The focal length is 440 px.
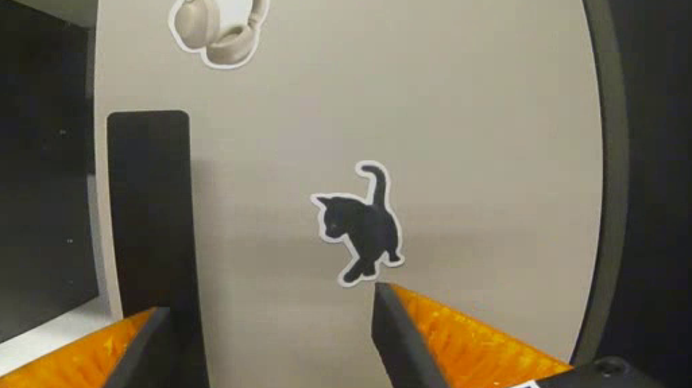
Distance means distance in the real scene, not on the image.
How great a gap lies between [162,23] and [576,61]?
0.704 ft

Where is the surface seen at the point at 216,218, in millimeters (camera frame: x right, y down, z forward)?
(-60, 15, 197)

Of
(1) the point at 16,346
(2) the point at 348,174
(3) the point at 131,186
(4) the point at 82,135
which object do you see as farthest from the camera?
(4) the point at 82,135

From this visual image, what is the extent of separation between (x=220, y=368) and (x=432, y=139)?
16.9 cm

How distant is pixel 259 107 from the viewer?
0.625 ft

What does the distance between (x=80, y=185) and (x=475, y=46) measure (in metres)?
0.559

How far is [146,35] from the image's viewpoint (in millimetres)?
183

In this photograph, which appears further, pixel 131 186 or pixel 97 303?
pixel 97 303

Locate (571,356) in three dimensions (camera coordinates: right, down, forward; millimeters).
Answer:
(136, 113, 214)

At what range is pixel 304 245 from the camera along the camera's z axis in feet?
0.659

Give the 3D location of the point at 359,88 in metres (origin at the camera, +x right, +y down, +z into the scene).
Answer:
(0.007, -0.055, 0.193)

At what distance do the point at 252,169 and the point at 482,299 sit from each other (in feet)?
0.444

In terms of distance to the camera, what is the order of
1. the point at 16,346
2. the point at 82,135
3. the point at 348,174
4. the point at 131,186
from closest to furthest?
the point at 131,186 < the point at 348,174 < the point at 16,346 < the point at 82,135

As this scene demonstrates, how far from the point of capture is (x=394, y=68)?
0.191m

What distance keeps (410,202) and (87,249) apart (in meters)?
0.546

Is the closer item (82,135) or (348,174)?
(348,174)

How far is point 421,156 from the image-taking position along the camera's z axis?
19.6 cm

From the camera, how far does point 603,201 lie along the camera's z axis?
20.2 cm

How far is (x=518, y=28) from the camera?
0.619ft

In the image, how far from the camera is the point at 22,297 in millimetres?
401

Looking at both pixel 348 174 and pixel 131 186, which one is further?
pixel 348 174

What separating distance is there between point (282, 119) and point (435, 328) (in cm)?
12.2

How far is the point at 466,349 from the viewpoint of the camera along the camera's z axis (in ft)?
0.382
